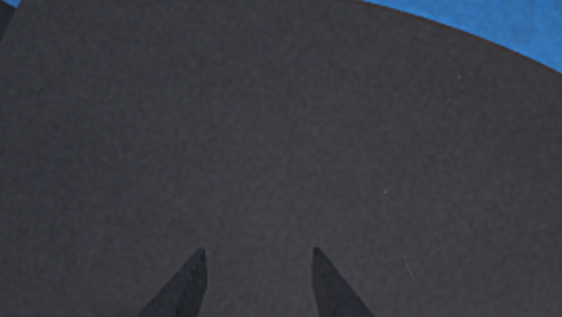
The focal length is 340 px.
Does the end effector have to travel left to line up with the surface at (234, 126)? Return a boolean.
True
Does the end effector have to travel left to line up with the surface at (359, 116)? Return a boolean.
False
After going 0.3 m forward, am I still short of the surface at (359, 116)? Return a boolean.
False
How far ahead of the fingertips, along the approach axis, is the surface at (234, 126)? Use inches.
5.9 in or so.
